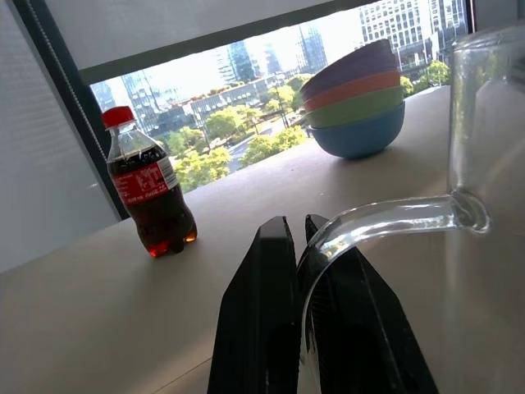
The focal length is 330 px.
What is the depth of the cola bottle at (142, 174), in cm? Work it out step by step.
True size ≈ 15.1 cm
Edges: (112, 109), (179, 251)
Size in the image = √((179 - 112)² + (251 - 109)²) = 157 px
Depth = focal length × true size / size in the image = 330 × 15.1 / 157 = 31.7 cm
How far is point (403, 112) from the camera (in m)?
0.399
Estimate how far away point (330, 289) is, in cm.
6.6
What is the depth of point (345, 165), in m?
0.416
